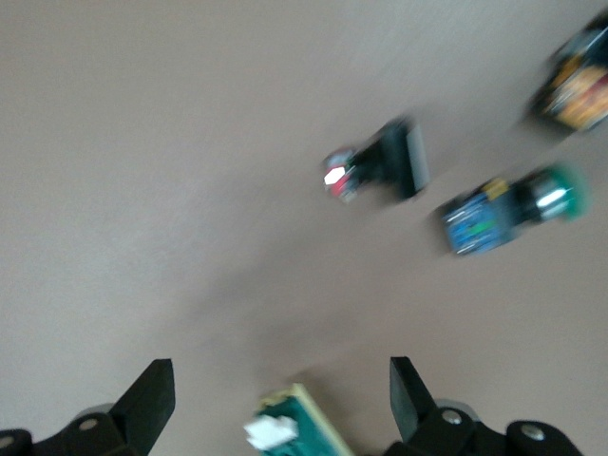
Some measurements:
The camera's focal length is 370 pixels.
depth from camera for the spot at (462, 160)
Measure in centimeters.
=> 25.2cm
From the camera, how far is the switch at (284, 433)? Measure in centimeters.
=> 29.0cm
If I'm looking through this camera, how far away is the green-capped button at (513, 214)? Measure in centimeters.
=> 23.2cm
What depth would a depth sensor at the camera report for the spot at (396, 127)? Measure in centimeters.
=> 22.4cm
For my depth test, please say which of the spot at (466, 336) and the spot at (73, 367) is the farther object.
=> the spot at (73, 367)
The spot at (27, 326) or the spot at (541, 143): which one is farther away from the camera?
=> the spot at (27, 326)
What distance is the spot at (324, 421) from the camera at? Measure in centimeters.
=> 33.0cm
